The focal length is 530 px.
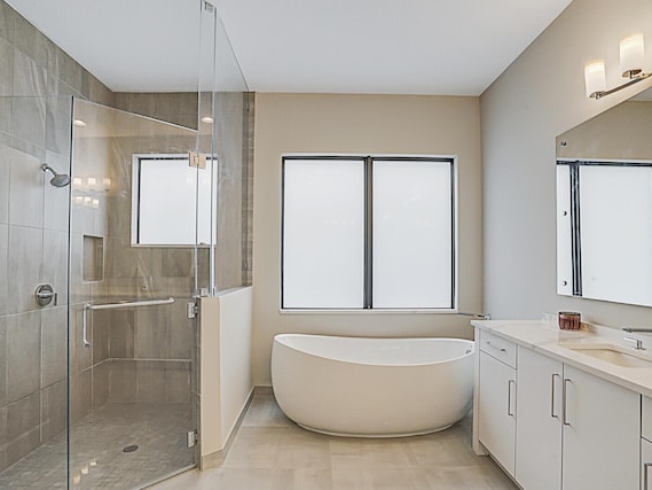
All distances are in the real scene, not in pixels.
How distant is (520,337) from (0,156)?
287 cm

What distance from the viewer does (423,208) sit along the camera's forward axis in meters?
4.85

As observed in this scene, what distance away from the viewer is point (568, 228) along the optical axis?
3.03 metres

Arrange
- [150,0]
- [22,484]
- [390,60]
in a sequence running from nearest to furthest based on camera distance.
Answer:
[22,484] → [150,0] → [390,60]

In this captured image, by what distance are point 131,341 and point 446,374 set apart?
6.64ft

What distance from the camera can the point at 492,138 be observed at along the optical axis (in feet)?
14.5

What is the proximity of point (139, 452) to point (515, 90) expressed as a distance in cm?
348

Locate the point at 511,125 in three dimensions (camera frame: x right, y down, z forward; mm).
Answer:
(1400, -899, 3973)

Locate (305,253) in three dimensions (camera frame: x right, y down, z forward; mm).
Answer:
(-188, 73, 4788)

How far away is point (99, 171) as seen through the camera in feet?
9.18

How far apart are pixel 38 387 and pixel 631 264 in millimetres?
3216

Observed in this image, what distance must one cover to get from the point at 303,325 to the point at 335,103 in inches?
78.3

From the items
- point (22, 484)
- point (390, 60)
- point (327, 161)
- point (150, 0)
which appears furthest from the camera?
point (327, 161)

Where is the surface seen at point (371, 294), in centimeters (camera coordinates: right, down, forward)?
(42, 45, 477)

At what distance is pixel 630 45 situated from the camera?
7.88ft

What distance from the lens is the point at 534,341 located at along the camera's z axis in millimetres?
2535

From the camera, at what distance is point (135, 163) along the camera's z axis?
293cm

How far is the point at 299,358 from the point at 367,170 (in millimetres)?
1953

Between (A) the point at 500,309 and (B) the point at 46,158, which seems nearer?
(B) the point at 46,158

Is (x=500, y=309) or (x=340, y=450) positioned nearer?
(x=340, y=450)

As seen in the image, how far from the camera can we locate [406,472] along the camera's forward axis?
306cm

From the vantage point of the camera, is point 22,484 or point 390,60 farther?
point 390,60

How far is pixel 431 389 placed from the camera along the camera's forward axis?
3528 millimetres
